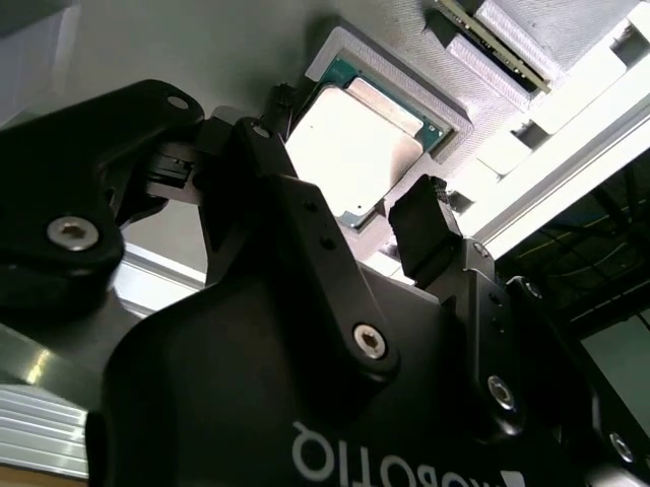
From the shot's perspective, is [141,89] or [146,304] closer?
[141,89]

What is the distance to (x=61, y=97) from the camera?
0.143 m

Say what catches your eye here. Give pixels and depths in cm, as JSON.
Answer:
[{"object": "chip", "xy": [355, 151], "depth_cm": 14.7}]

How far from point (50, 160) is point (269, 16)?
85mm

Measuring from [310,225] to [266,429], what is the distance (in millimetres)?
43

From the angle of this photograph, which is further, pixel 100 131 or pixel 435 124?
pixel 435 124

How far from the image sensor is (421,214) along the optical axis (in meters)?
0.148

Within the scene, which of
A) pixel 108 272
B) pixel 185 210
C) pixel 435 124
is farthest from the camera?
pixel 185 210

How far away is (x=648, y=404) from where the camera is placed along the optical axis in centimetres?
96.3

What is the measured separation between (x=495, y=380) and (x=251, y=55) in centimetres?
12.0

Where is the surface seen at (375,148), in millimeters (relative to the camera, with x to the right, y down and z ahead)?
(19, -34, 146)

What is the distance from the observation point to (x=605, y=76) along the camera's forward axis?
0.469ft

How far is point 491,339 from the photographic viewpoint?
89mm

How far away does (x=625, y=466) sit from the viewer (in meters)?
0.081

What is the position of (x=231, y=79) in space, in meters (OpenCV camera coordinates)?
(-0.032, -0.056, 0.139)

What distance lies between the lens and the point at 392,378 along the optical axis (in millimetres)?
68

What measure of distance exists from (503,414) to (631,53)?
138mm

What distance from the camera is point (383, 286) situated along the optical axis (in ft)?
0.309
